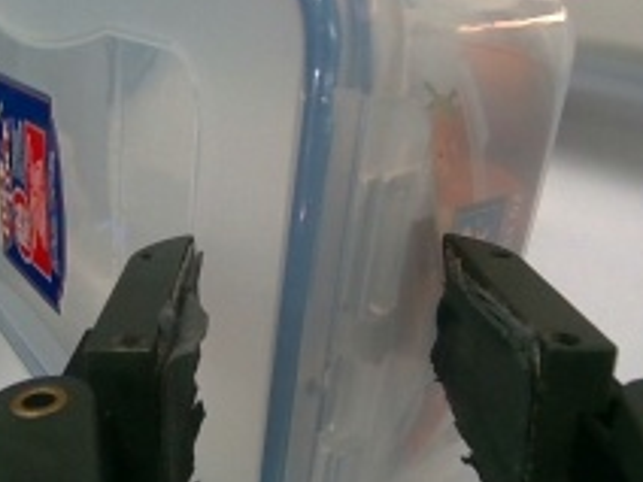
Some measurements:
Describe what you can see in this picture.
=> A close-up shows a clear plastic container with a blue seal along its lid, and a blue and red label on the left. Something orange is visible through the container's side. Two dark gripper jaws with worn, ragged inner edges reach in from the bottom, and a pale surface lies behind.
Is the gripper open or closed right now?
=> Open, jaws apart
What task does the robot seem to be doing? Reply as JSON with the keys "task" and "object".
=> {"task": "reaching to grasp or handle a container", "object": "clear plastic container with a blue seal"}
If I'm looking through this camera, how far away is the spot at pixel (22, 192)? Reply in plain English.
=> The camera is separated from the spot at pixel (22, 192) by 20.0 cm.
